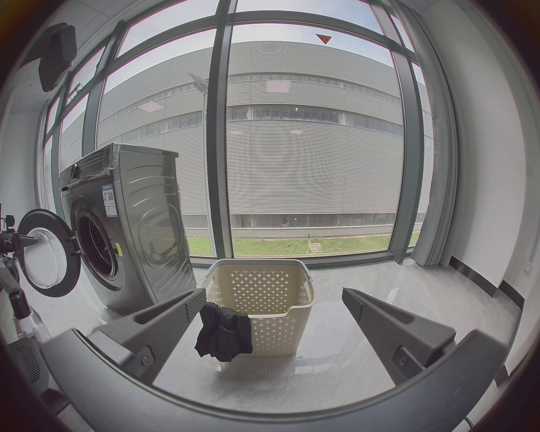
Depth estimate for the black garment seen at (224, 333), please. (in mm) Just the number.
335
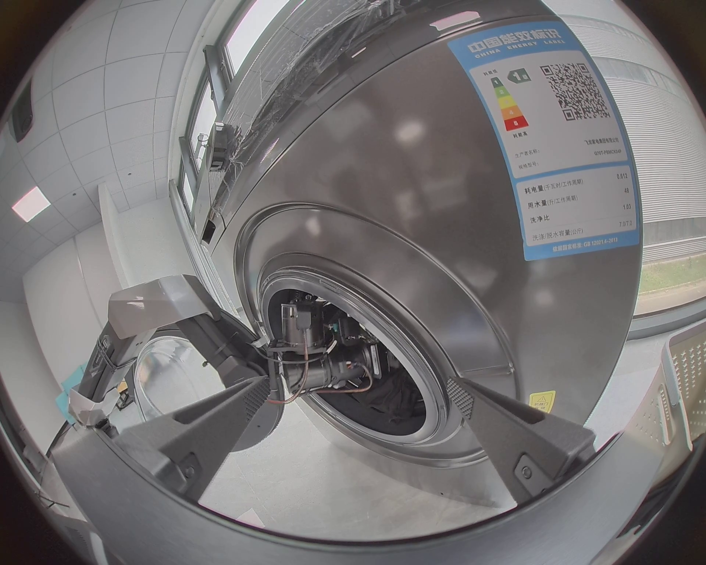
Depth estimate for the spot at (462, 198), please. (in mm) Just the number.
78
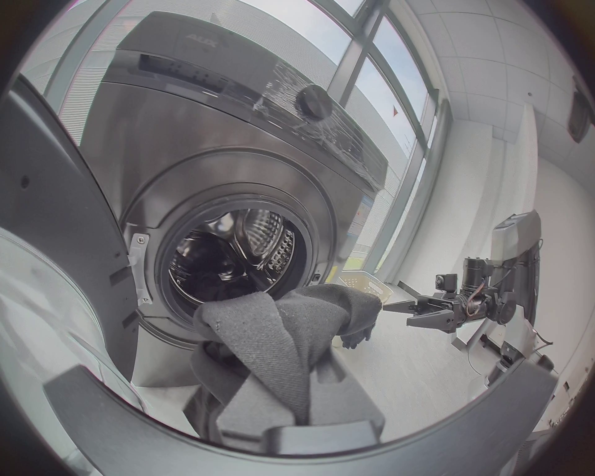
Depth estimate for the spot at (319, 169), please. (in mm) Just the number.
274
